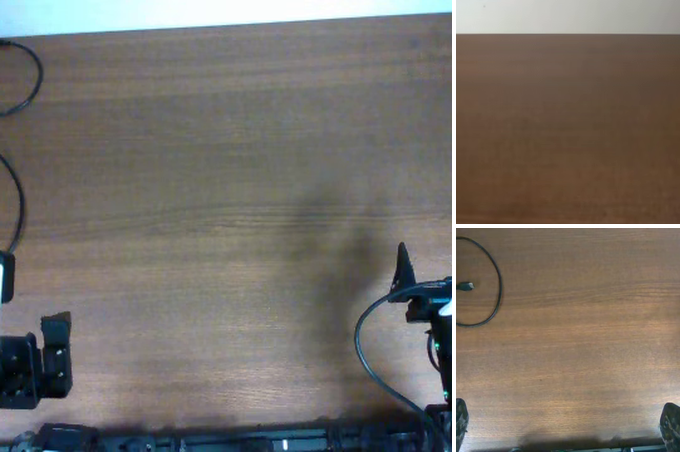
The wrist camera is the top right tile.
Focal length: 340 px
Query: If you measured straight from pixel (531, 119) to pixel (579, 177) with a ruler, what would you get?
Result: roughly 106 mm
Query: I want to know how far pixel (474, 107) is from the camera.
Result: roughly 427 mm
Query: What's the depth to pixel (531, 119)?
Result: roughly 415 mm
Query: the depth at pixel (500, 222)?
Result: roughly 296 mm
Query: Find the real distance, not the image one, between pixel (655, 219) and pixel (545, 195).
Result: roughly 98 mm
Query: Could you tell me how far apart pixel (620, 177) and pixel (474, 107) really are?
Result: roughly 200 mm
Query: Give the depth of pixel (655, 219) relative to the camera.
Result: roughly 309 mm
